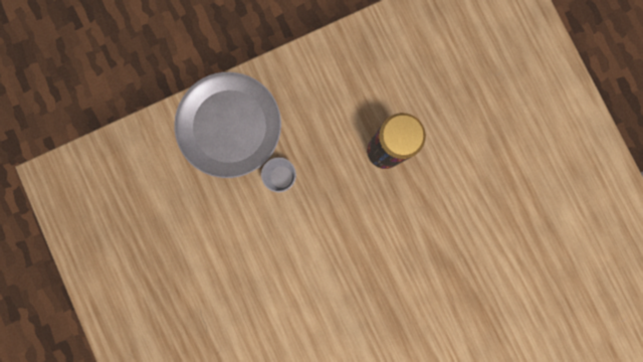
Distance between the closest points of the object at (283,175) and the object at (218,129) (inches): 0.4
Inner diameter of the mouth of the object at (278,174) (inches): 1.7
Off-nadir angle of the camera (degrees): 4
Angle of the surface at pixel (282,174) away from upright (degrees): 90
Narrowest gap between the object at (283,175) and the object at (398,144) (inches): 4.1
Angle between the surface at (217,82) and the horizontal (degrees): 23
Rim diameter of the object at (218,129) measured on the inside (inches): 5.9
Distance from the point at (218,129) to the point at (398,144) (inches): 10.8
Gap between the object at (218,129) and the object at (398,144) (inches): 5.0
